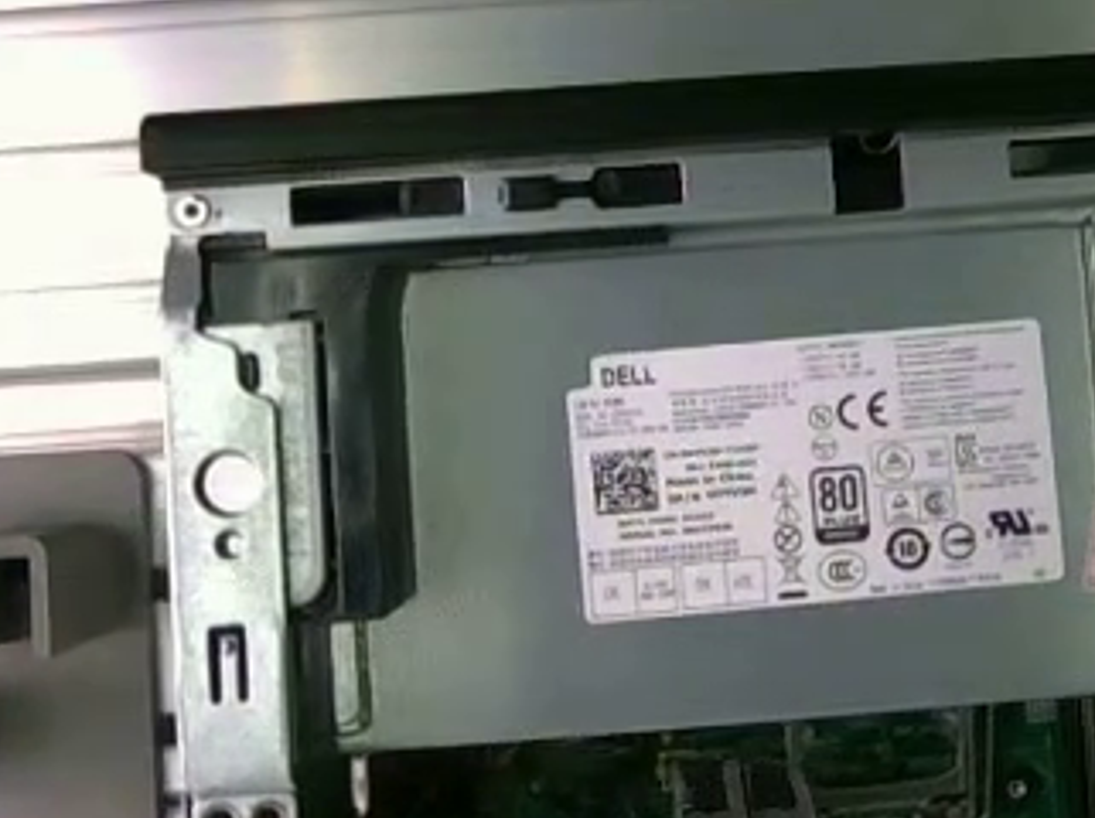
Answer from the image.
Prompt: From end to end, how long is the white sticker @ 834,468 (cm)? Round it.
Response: 8 centimetres

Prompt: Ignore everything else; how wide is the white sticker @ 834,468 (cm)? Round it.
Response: 4 centimetres

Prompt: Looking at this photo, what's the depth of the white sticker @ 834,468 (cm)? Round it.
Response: 22 centimetres

